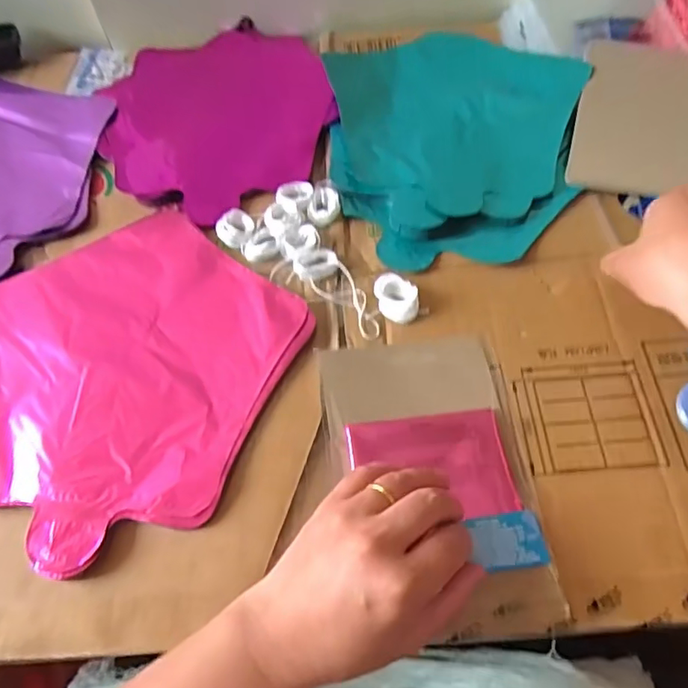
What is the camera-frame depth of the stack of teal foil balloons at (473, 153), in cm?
48.4
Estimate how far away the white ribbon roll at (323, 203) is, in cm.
44.4
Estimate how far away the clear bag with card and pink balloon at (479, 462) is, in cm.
33.9
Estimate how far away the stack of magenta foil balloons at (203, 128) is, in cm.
51.8
